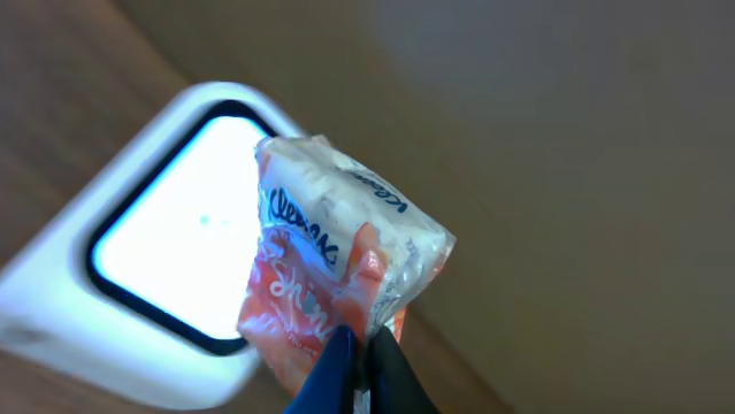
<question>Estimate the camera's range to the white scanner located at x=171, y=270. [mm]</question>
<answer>133 mm</answer>
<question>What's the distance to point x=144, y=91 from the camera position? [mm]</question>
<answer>205 mm</answer>
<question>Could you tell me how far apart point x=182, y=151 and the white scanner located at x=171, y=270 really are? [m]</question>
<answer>0.043 m</answer>
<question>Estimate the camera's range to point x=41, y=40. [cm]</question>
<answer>17.6 cm</answer>
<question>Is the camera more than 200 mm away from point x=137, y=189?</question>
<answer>No</answer>
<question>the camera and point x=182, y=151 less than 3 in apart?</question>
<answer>No</answer>
